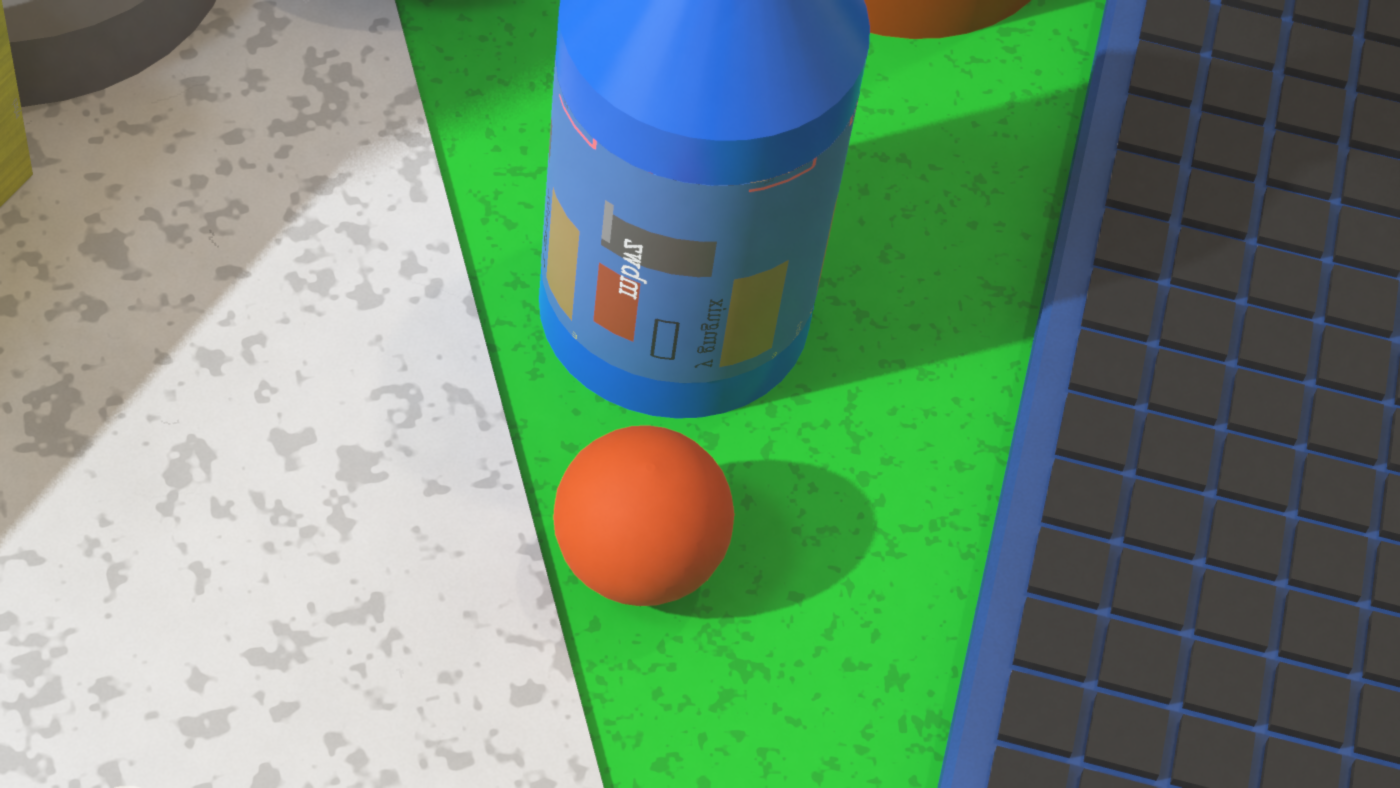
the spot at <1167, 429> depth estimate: 632 millimeters.
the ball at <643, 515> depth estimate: 583 millimeters.
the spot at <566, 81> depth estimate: 574 millimeters.
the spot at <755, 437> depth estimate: 641 millimeters.
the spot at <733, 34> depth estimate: 549 millimeters.
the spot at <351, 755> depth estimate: 584 millimeters.
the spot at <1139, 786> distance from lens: 580 millimeters.
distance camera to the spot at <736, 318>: 612 millimeters.
